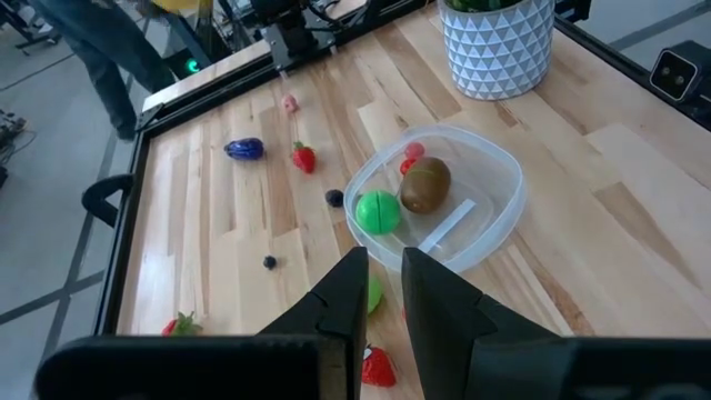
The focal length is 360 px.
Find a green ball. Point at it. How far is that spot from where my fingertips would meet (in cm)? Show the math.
Where the fingertips would meet: pixel (391, 266), depth ≈ 11.0 cm
Green ball: pixel (377, 211), depth ≈ 37.4 cm
Ahead = object depth - fingertip depth = 37.4 - 11.0 = 26.4 cm
Right of the fingertips ≈ 1.0 cm
Down from the fingertips ≈ -1.1 cm
Total distance = √(ahead² + right² + down²) = √(26.4² + 1.0² + (-1.1)²) = 26.4 cm
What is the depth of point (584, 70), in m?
0.459
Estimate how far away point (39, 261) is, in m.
2.099
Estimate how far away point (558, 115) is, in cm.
43.2
